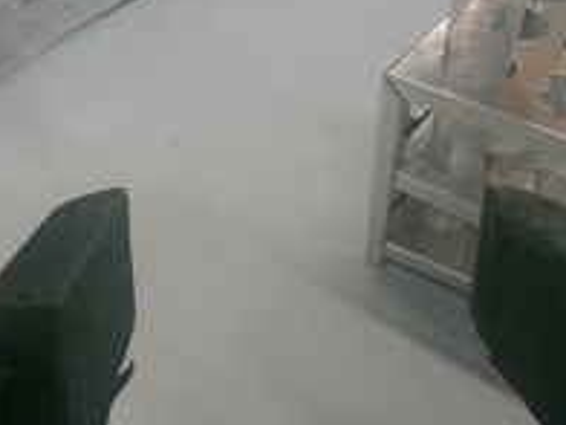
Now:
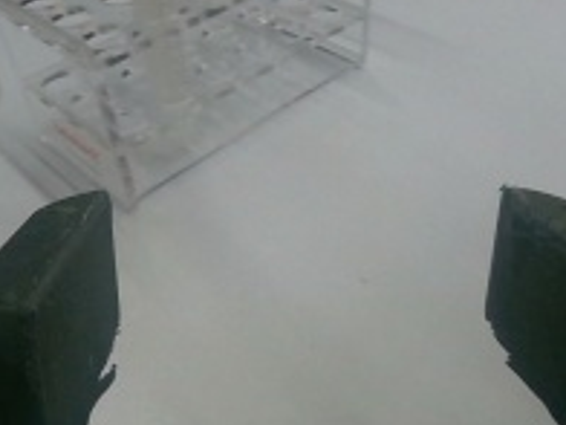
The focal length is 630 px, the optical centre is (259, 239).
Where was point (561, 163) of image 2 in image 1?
[357, 39]
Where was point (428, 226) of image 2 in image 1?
[238, 98]
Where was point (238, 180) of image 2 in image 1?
[66, 76]
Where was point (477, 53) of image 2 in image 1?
out of view
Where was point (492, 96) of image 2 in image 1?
out of view
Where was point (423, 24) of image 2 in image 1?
out of view
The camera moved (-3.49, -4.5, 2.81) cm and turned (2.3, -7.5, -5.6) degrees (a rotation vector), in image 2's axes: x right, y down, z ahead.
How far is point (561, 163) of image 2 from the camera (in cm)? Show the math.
Same point in image 1: (357, 39)
Lens distortion: small
Corrected for the turn = (357, 39) rotated by (-2.3, 7.5, 5.6) degrees = (460, 75)
Shift in x = 460 - 561 = -101 px
Pixels from centre = 460 - 259 = 201 px
Depth = (focal length * move right - pixels from centre * move ahead) / shift = (630 * (-3.49) - 201 * 2.81) / (-101) = (-2198.7 - 564.81) / (-101) = -2763.51 / (-101) = 27.4 cm
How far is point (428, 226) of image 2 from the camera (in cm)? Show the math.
Same point in image 1: (238, 98)
Lens distortion: small
Corrected for the turn = (238, 98) rotated by (-2.3, 7.5, 5.6) degrees = (333, 126)
Shift in y = 126 - 226 = -100 px
Pixels from centre = 126 - 239 = -113 px
Depth = (focal length * move down - pixels from centre * move ahead) / shift = (630 * (-4.5) - (-113) * 2.81) / (-100) = (-2835 - (-317.53)) / (-100) = -2517.47 / (-100) = 25.2 cm
